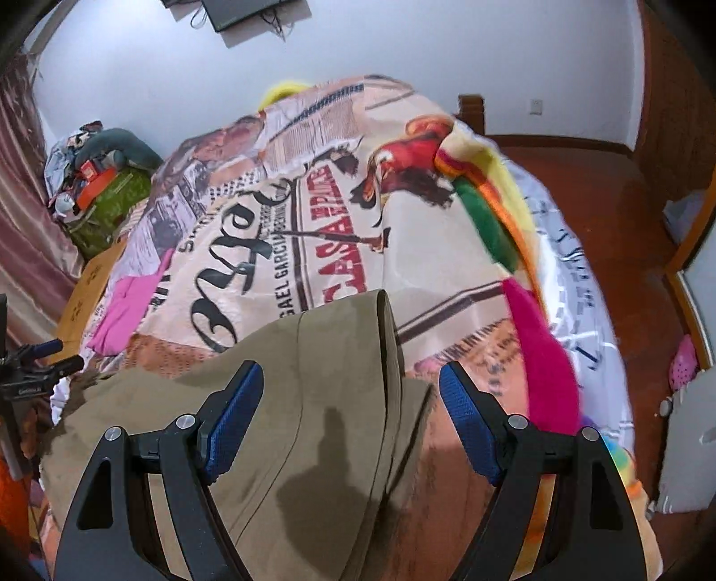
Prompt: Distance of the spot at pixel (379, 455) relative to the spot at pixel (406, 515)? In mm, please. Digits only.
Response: 48

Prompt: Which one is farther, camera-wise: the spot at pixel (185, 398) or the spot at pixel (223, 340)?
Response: spot at pixel (223, 340)

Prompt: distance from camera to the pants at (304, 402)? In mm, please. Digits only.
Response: 175

